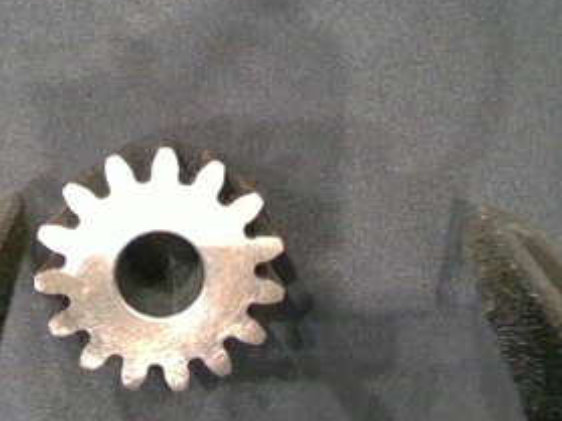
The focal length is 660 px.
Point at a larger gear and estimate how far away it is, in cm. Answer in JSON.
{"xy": [162, 218], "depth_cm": 10.5}
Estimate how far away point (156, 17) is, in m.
0.127
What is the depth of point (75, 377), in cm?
14.2
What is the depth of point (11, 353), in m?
0.140
